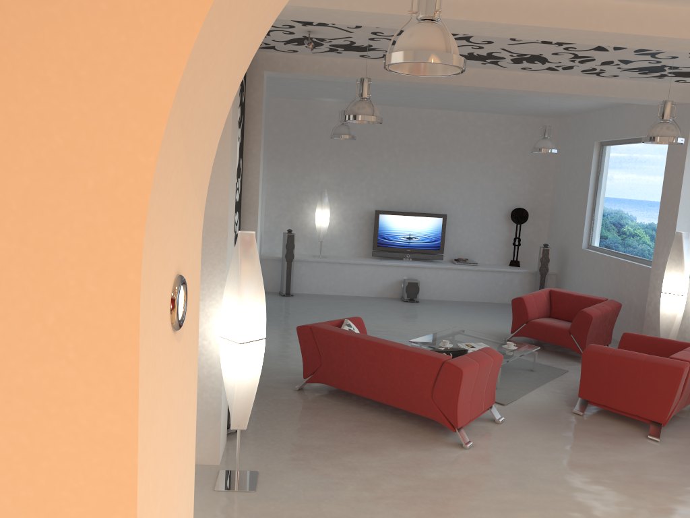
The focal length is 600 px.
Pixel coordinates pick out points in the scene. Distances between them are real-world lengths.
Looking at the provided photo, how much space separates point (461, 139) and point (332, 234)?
303 cm

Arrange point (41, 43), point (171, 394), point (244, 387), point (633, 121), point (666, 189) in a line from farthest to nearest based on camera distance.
point (633, 121)
point (666, 189)
point (244, 387)
point (171, 394)
point (41, 43)

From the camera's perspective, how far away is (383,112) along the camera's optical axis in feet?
36.5

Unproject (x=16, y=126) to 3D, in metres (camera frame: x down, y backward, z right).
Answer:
(-0.18, -0.80, -0.44)

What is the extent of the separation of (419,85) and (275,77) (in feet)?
8.01

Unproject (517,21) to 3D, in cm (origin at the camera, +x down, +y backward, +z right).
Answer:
(-164, -414, 119)

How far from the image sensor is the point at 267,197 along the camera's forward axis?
1122 cm

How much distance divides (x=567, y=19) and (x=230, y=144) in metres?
2.50

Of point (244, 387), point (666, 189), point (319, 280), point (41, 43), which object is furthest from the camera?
point (319, 280)

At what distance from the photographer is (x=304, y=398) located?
5.86m

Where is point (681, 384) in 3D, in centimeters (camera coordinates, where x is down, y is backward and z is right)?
(113, -536, 302)

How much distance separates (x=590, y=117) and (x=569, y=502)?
7.65 metres

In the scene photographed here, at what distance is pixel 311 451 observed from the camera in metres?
4.77

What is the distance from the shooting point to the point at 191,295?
4.09 feet

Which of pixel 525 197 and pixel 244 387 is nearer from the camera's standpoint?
pixel 244 387

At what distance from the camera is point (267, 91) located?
1010cm

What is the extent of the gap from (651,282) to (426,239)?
432 centimetres

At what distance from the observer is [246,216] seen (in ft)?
22.9

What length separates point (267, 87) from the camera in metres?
9.61

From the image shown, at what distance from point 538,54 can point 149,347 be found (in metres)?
5.92

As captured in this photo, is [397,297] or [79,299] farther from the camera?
[397,297]

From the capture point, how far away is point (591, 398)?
19.4ft
